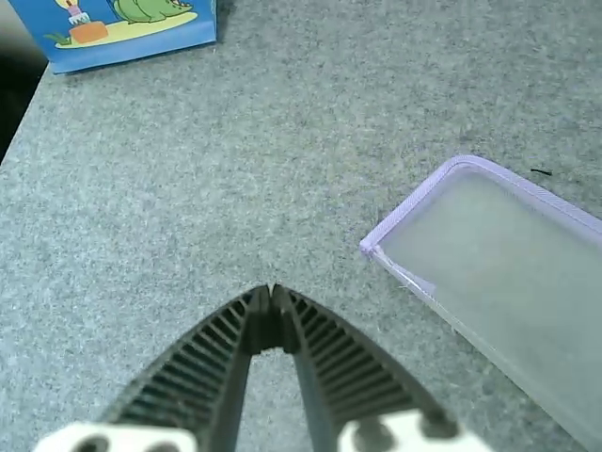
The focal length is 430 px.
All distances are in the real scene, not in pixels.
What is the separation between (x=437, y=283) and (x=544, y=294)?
0.067 meters

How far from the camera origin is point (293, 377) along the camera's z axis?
0.906 feet

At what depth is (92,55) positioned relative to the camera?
1.337 ft

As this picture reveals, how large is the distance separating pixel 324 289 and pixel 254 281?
0.052 m

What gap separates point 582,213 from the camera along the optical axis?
294 mm

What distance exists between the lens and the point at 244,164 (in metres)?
0.336

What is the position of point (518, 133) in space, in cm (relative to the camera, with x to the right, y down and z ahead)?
(17.0, -6.7, 32.4)

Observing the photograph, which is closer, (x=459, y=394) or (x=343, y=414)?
(x=343, y=414)

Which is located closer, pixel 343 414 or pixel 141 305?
pixel 343 414

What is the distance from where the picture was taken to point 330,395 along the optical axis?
0.086 metres

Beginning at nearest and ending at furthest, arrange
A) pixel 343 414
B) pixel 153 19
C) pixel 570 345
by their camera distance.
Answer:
pixel 343 414 → pixel 570 345 → pixel 153 19

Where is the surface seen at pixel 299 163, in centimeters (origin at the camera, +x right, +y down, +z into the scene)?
(0.5, -4.6, 33.2)

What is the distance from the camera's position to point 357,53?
1.185ft

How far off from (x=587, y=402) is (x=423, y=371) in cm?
10.2

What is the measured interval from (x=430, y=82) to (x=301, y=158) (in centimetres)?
12.1

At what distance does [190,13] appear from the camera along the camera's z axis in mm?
399

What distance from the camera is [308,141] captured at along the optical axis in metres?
0.336

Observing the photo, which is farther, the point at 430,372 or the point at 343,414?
the point at 430,372

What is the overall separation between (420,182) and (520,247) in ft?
0.264

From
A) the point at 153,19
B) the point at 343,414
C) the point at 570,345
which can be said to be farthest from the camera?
the point at 153,19

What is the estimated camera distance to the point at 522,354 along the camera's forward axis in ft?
0.904

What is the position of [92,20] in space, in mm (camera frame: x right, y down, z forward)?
(-184, -185, 394)

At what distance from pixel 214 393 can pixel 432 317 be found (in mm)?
239
